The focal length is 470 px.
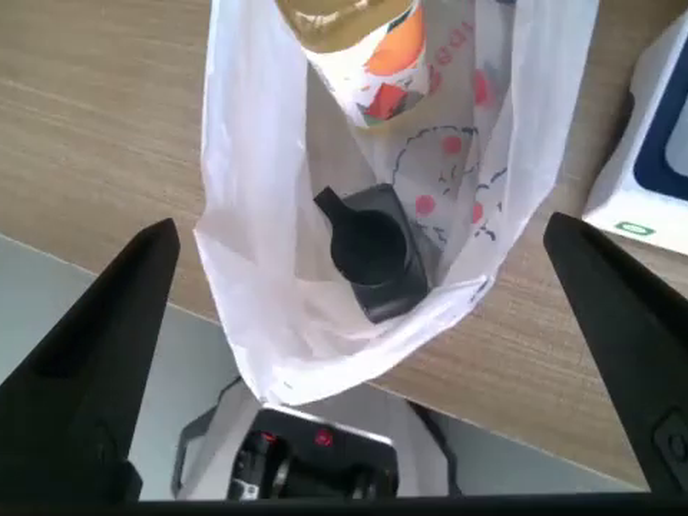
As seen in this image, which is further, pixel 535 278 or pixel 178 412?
pixel 178 412

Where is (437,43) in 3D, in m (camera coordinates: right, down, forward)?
(0.058, -0.135, 0.295)

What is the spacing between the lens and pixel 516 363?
0.908 feet

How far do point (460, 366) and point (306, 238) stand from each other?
0.12 m

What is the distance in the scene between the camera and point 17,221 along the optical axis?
368 millimetres

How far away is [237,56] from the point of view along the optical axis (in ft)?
0.81

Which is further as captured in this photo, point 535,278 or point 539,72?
point 535,278

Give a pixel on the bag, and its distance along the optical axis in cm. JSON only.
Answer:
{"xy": [247, 287], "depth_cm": 25.7}

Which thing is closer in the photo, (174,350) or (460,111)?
(460,111)

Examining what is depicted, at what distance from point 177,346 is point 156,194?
0.84 m

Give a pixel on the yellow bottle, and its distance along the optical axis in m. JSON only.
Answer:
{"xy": [359, 42], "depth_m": 0.199}

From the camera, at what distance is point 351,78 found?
0.23 meters

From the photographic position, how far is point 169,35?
35.1 centimetres

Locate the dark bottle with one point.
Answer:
(376, 265)

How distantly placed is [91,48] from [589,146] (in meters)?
0.37

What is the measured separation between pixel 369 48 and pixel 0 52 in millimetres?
367

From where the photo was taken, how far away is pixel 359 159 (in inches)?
11.80

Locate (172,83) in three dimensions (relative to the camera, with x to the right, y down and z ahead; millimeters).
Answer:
(-130, -132, 346)

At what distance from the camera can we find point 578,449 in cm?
26.5

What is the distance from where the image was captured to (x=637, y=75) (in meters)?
0.27
